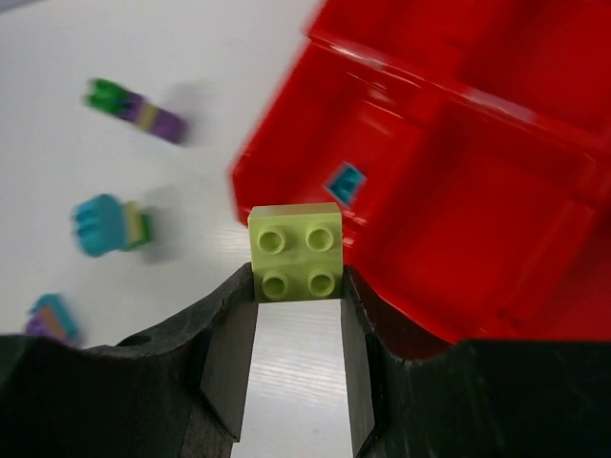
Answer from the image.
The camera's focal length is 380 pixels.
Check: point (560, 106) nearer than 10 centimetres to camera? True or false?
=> False
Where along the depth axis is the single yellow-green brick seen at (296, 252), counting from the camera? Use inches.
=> 5.1 inches, roughly.
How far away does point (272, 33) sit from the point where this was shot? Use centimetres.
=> That's 41.8 centimetres.
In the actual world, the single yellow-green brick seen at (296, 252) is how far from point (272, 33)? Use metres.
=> It's about 0.368 metres.
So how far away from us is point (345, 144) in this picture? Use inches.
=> 14.5 inches from the camera.
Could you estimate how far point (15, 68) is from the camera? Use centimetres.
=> Roughly 58.0 centimetres.
